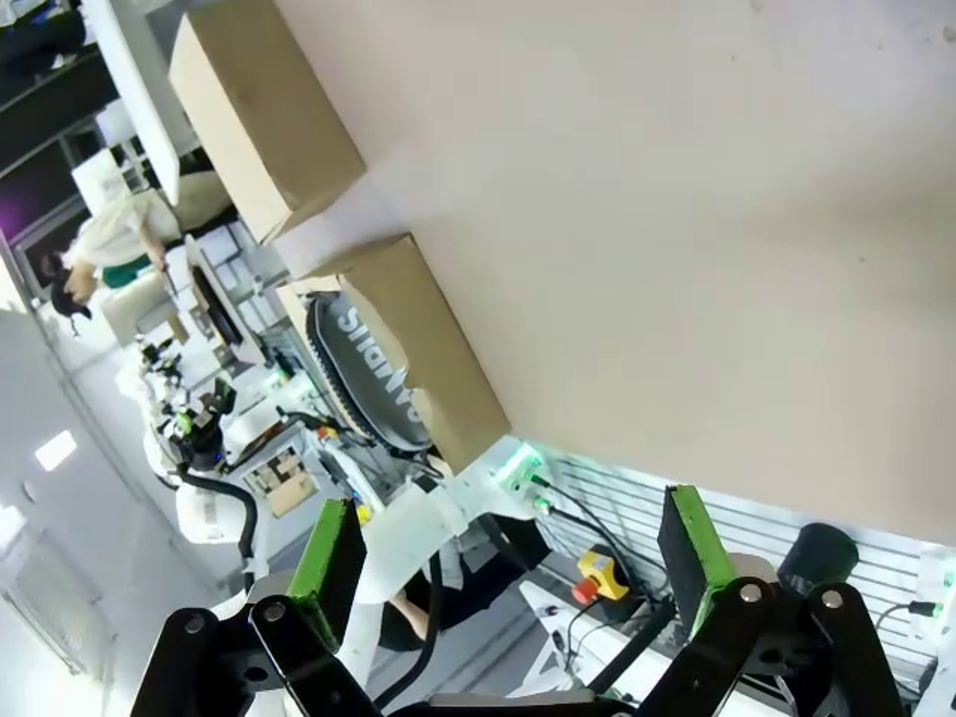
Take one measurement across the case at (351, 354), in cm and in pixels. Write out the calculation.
Physical size ~ 21.4 cm
Edges: (315, 292), (413, 458)
Apparent size = sqrt((413 - 315)**2 + (458 - 292)**2) = 193 px
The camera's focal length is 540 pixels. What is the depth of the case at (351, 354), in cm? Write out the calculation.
Depth = focal length * physical size / apparent size = 540 * 21.4 / 193 = 59.9 cm
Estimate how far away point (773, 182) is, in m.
0.210
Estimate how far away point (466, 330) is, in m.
0.537
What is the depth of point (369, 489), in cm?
244.9
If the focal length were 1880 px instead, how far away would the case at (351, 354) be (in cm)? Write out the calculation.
Depth = focal length * physical size / apparent size = 1880 * 21.4 / 193 = 208.5 cm
